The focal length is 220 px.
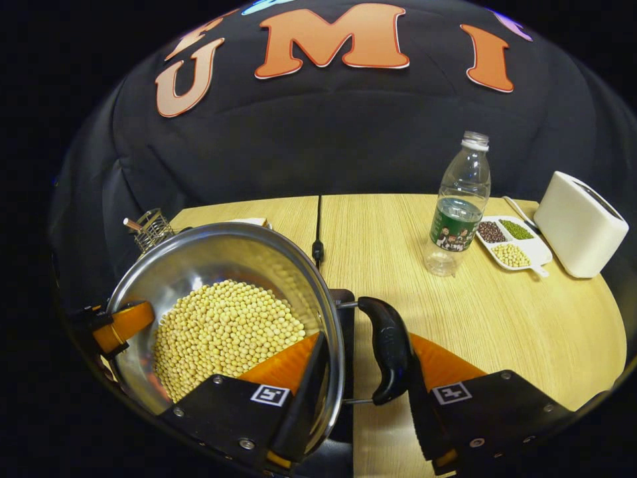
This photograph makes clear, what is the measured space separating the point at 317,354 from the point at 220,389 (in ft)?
0.204

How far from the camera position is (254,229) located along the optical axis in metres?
0.210

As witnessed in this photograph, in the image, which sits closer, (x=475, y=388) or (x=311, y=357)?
(x=475, y=388)

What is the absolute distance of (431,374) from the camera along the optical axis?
0.076m

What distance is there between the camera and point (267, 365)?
10.0 cm

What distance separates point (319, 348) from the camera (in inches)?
4.56

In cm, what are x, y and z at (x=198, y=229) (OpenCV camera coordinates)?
(-14.4, -1.7, 23.4)

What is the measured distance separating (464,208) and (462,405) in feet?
0.743

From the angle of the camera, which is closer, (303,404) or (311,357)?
(303,404)

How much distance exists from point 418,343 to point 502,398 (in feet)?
0.255

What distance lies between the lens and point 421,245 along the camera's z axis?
0.355 meters

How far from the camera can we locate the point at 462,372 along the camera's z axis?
0.069 metres

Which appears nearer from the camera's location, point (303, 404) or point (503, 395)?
point (503, 395)

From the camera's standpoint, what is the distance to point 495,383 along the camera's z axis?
47mm

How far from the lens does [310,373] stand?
0.301 ft

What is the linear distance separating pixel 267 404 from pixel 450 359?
97mm

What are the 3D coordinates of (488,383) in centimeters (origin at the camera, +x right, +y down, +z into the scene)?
(6.8, 6.7, 4.9)
